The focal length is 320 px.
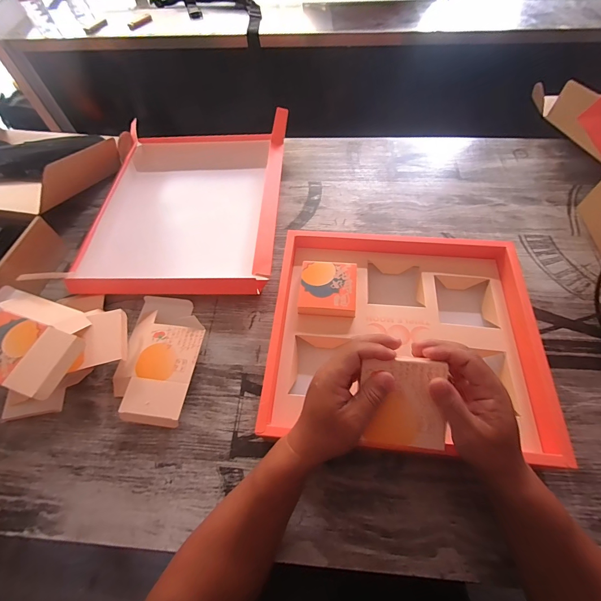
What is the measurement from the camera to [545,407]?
38.5cm

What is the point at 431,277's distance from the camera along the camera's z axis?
505 mm

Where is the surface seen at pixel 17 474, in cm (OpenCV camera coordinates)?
(-37.5, 23.1, 41.9)

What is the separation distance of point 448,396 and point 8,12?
4.762 feet

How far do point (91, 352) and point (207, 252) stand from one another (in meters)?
0.259

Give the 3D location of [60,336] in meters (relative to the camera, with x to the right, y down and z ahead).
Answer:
(-0.320, 0.049, 0.422)

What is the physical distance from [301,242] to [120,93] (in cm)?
198.2

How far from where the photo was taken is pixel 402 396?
324 millimetres

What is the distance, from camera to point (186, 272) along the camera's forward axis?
579 millimetres

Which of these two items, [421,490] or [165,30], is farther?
[165,30]

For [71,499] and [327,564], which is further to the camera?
[71,499]

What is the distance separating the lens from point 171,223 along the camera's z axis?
639 mm

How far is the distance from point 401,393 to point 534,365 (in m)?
0.214

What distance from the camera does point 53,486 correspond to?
0.412 meters

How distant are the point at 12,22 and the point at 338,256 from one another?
3.973ft

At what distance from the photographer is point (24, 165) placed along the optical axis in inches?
27.16

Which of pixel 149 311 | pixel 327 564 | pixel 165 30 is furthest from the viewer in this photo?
pixel 165 30

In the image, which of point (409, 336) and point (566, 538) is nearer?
point (566, 538)

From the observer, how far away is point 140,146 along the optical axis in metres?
0.730

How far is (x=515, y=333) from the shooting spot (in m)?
0.453

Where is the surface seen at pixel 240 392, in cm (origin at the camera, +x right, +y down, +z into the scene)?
(-8.8, 13.5, 46.3)

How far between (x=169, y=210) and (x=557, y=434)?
724 millimetres

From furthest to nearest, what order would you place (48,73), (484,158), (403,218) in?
1. (48,73)
2. (484,158)
3. (403,218)
